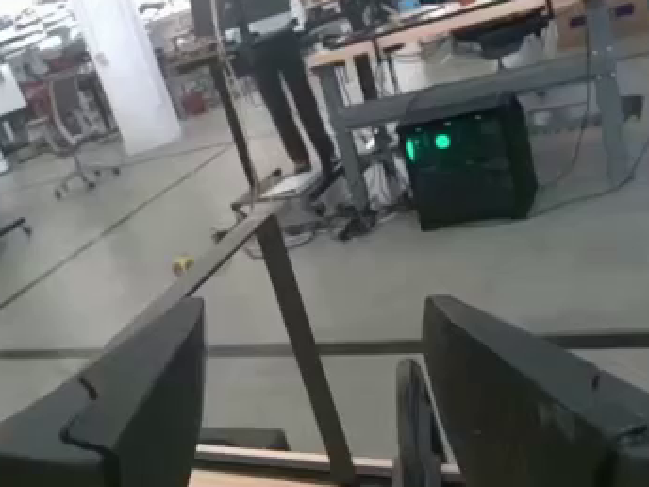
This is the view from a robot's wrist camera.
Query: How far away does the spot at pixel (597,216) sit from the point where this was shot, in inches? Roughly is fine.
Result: about 98 in
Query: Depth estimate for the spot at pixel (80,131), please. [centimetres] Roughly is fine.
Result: about 456 cm
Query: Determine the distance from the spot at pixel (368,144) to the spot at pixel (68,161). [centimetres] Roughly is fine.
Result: about 272 cm
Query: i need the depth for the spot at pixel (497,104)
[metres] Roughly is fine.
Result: about 2.56 m
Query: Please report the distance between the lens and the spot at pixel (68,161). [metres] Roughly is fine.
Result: about 4.63 m
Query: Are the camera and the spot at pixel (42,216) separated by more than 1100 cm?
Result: nope
